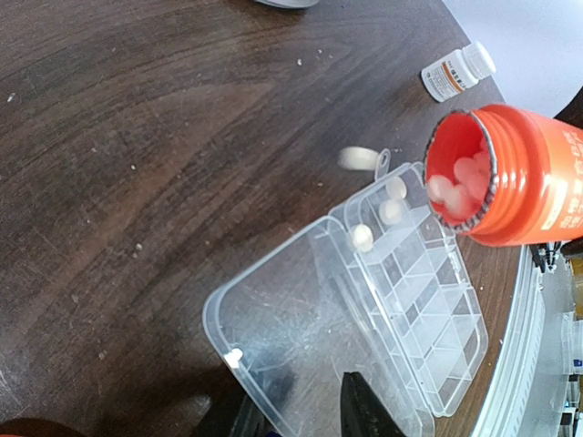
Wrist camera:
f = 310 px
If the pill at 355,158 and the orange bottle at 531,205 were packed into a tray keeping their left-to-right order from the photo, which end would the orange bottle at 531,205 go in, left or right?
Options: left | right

right

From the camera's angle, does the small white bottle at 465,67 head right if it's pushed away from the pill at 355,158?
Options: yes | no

yes

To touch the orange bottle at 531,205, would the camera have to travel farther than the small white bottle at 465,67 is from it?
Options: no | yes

no

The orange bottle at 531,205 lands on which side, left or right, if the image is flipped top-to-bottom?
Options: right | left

right

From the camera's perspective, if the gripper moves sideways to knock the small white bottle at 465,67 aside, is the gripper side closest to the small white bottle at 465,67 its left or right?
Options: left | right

right

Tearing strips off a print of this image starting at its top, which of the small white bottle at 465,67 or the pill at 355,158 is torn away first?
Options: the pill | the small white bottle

the small white bottle

